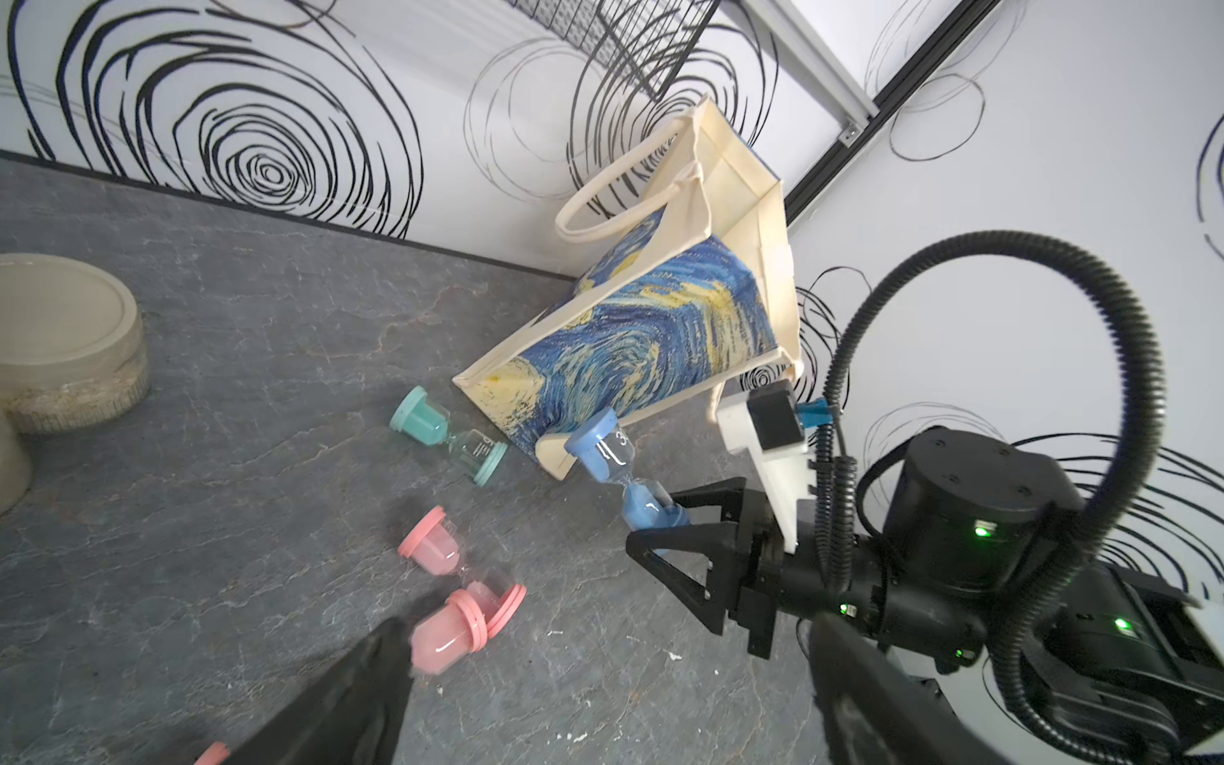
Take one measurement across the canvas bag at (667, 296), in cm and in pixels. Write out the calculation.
True size ≈ 41.0 cm
Edges: (495, 424), (783, 211)
Size in pixels = √((783 − 495)² + (424 − 211)²) = 358 px
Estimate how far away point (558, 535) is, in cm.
43.6
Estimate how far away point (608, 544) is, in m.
0.465
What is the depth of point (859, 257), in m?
0.736
